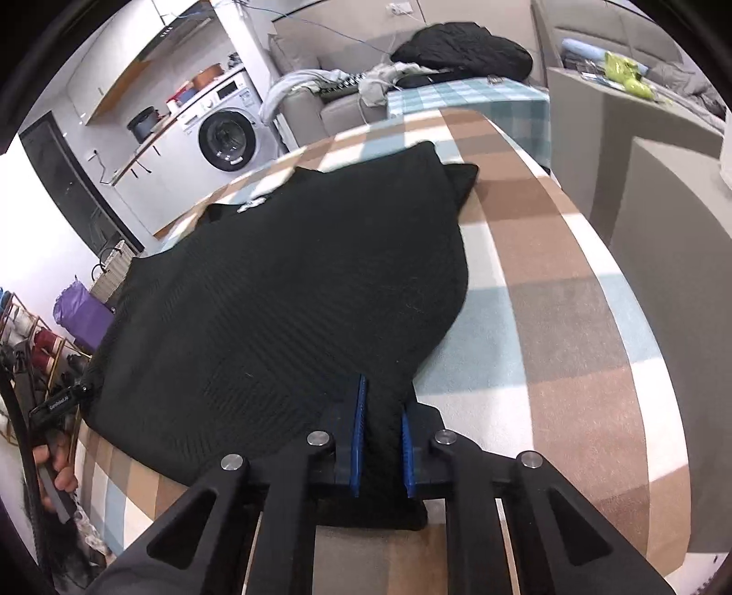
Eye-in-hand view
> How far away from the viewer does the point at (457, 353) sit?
14.1cm
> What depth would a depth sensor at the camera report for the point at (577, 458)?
8.9cm
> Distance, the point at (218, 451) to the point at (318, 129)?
182.9cm
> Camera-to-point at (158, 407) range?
16.2cm
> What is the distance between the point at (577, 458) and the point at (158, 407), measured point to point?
27.6cm
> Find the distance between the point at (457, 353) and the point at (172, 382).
21.1cm
